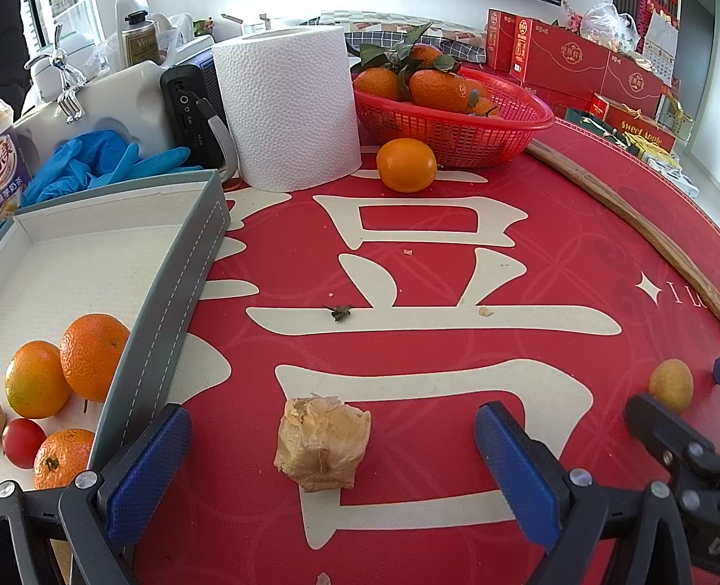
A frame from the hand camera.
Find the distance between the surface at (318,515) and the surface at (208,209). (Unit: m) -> approximately 0.14 m
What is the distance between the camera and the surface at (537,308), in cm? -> approximately 15 cm
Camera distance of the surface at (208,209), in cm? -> approximately 15 cm
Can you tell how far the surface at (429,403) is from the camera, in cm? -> approximately 12 cm
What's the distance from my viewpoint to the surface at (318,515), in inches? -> approximately 4 in
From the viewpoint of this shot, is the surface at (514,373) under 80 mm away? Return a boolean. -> false
